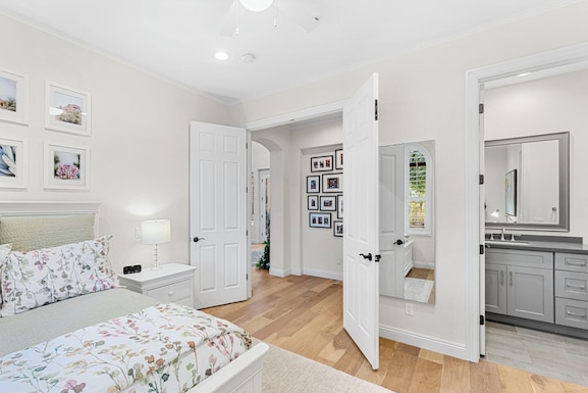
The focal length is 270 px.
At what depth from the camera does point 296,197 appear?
16.6ft

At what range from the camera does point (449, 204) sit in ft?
7.85

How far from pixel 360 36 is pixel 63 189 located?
2880 mm

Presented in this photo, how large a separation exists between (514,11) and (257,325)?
3566 millimetres

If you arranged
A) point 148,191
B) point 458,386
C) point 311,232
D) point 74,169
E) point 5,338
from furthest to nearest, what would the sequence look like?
1. point 311,232
2. point 148,191
3. point 74,169
4. point 458,386
5. point 5,338

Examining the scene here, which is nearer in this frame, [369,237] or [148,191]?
[369,237]

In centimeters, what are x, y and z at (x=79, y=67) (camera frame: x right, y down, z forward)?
(-193, -116, 245)

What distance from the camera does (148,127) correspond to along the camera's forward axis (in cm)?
298

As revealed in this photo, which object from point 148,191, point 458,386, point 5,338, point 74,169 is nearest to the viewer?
point 5,338

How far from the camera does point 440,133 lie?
2.43 m

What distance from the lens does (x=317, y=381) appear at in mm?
2024

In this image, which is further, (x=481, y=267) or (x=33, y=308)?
(x=481, y=267)

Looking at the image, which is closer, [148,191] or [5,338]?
[5,338]

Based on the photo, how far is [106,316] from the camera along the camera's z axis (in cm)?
141

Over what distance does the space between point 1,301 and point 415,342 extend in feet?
9.90

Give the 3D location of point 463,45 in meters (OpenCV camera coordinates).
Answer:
(1.41, -1.26, 2.35)

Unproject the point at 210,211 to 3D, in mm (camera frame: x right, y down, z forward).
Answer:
(-1069, 199, 3474)

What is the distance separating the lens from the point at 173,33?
92.0 inches

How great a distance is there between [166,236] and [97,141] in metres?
1.10

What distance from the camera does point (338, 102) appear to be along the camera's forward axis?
3026 millimetres

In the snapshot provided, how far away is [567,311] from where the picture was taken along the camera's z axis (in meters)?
2.72

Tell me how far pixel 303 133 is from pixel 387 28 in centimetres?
276

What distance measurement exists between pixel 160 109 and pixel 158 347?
277 cm
